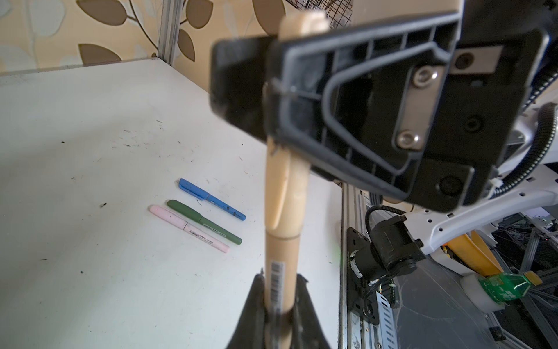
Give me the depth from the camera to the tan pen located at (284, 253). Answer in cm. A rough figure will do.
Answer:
6
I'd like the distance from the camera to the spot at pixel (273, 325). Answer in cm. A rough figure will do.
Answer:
7
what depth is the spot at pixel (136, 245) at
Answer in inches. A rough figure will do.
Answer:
11
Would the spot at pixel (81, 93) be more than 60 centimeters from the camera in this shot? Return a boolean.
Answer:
False
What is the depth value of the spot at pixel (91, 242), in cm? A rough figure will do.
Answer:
25
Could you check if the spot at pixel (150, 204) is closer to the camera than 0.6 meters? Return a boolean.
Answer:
True
